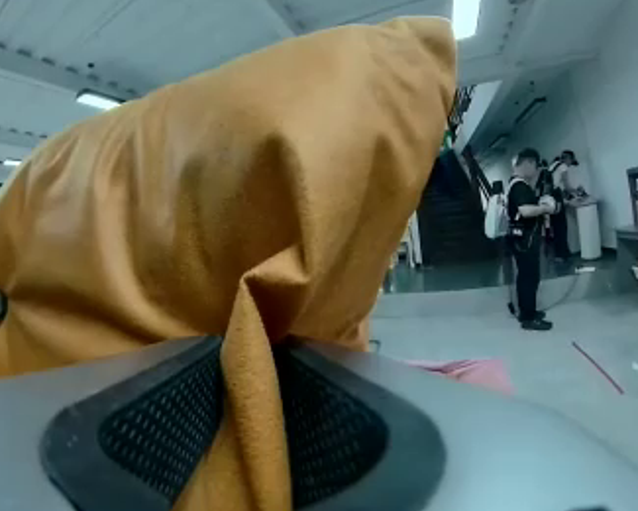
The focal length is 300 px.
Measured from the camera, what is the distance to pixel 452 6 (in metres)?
1.464

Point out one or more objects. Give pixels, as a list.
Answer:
- pillow (232,462)

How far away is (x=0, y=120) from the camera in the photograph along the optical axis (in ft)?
6.694

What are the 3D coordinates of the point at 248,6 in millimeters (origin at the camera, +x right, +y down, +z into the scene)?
(-442, -1795, 1632)

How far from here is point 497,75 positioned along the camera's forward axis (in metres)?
2.889

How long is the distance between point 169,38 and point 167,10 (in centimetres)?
33.5

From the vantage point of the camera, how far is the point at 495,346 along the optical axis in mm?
2579

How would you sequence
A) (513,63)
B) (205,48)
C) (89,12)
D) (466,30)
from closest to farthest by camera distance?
1. (89,12)
2. (466,30)
3. (205,48)
4. (513,63)

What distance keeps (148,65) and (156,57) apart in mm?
155

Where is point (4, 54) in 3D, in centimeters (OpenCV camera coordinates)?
(-237.5, -144.8, 110.9)

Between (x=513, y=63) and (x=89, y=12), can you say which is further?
(x=513, y=63)

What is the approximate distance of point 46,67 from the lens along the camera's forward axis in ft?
4.866

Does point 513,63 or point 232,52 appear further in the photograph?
point 513,63

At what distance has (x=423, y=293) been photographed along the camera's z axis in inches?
144.60

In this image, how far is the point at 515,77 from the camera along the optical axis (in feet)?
9.838

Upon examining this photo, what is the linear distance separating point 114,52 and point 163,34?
0.500 meters

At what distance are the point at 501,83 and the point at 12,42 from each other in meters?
5.129

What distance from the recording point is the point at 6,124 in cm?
215.9
